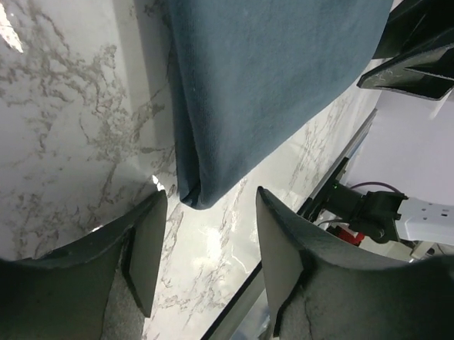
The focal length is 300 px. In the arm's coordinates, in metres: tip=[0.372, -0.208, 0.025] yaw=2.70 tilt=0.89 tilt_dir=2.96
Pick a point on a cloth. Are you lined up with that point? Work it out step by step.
Cloth: pixel (273, 42)
Spot straight below the gripper: (208, 193)
Gap right in the picture ≈ 0.046 m
Gap up in the picture ≈ 0.063 m
Picture right, in the arm's axes = (cos(yaw), sin(yaw)) = (cos(2.70), sin(2.70)) = (-0.904, 0.427)
Picture up, in the arm's axes = (-sin(yaw), cos(yaw)) = (-0.427, -0.904)
Move = gap right × picture right + gap up × picture up = 0.046 × (-0.904, 0.427) + 0.063 × (-0.427, -0.904) = (-0.068, -0.037) m
Target = tip + move = (0.372, -0.208) + (-0.068, -0.037) = (0.304, -0.245) m
Length of the move = √((-0.068)² + (-0.037)²) = 0.077 m
Lined up (within 0.02 m)? 0.077 ≥ 0.02, so no
